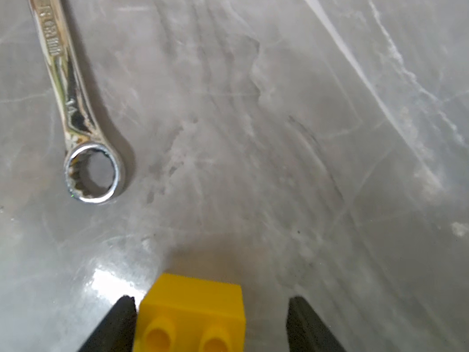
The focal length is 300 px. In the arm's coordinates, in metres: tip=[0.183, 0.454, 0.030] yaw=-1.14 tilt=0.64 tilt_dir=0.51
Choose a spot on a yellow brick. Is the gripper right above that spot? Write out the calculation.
Yellow brick: pixel (190, 328)
Where the gripper would land: (213, 314)
Gap right in the picture ~ -0.006 m
Gap up in the picture ~ -0.001 m
Picture right, in the arm's axes = (cos(yaw), sin(yaw)) = (cos(-1.14), sin(-1.14)) = (0.418, -0.909)
Picture up, in the arm's axes = (-sin(yaw), cos(yaw)) = (0.909, 0.418)
Move = gap right * picture right + gap up * picture up = -0.006 * (0.418, -0.909) + (-0.001) * (0.909, 0.418) = (-0.003, 0.005) m
New position = tip + move = (0.183, 0.454) + (-0.003, 0.005) = (0.180, 0.459) m
Length of the move = sqrt((-0.003)**2 + 0.005**2) = 0.006 m
Lined up (within 0.02 m)? 0.006 < 0.02, so yes
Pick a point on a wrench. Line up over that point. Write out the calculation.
Wrench: pixel (86, 142)
Where the gripper would land: (213, 314)
Gap right in the picture ~ -0.049 m
Gap up in the picture ~ 0.053 m
Picture right, in the arm's axes = (cos(yaw), sin(yaw)) = (cos(-1.14), sin(-1.14)) = (0.418, -0.909)
Picture up, in the arm's axes = (-sin(yaw), cos(yaw)) = (0.909, 0.418)
Move = gap right * picture right + gap up * picture up = -0.049 * (0.418, -0.909) + 0.053 * (0.909, 0.418) = (0.028, 0.067) m
New position = tip + move = (0.183, 0.454) + (0.028, 0.067) = (0.211, 0.521) m
Length of the move = sqrt(0.028**2 + 0.067**2) = 0.073 m
Lined up before moving (within 0.02 m)? 0.073 >= 0.02, so no
